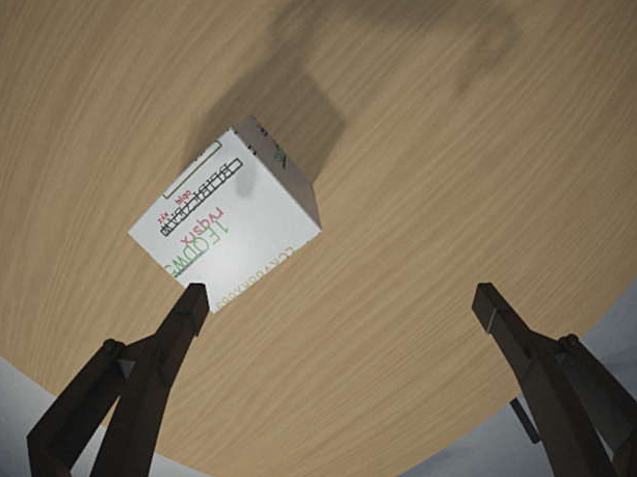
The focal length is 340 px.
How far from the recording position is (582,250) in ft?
1.037

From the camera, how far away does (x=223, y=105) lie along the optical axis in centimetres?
23.3

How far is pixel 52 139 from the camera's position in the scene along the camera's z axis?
0.226 metres

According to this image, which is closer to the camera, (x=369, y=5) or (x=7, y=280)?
(x=369, y=5)

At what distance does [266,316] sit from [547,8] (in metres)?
0.391

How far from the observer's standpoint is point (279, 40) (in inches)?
8.52

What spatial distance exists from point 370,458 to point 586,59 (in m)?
0.588

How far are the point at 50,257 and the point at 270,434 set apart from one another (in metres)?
0.343

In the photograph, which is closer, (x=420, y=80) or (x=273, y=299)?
(x=420, y=80)

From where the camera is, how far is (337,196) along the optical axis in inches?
10.64

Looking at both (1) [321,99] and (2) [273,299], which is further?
(2) [273,299]

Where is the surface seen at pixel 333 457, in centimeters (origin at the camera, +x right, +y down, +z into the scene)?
(2.1, 32.7, 43.6)

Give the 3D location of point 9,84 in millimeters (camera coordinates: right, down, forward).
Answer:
(-282, -140, 197)

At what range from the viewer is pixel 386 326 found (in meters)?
0.331

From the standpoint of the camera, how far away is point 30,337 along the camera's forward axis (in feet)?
1.022

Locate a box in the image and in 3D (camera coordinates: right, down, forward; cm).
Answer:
(231, 214), at (-4.5, -1.2, 17.3)

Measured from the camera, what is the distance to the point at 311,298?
1.014 ft

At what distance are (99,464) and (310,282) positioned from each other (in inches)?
9.96
